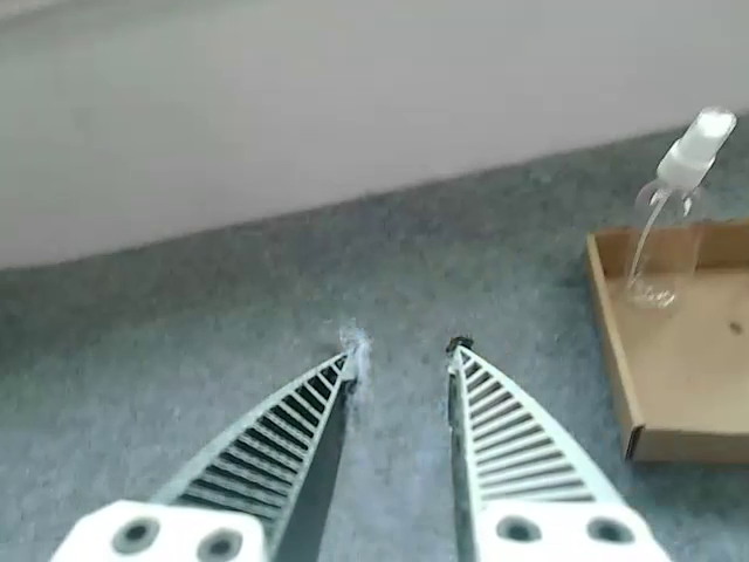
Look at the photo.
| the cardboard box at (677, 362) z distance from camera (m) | 0.327 |
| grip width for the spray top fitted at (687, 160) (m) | 0.019 |
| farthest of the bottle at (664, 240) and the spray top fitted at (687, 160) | bottle |
